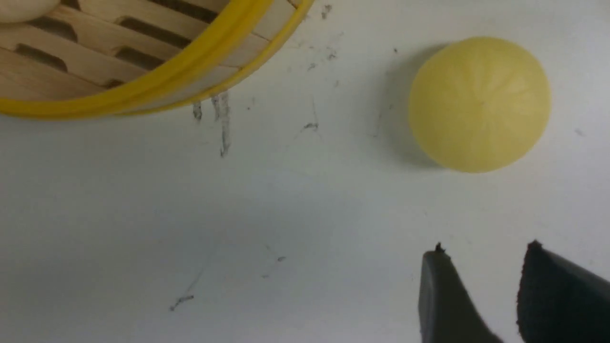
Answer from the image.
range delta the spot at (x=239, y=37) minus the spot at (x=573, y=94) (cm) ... -4
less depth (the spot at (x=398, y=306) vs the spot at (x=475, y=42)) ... spot at (x=475, y=42)
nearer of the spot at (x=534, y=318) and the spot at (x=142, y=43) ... spot at (x=534, y=318)
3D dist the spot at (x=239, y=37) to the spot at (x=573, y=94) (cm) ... 15
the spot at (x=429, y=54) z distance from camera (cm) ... 20
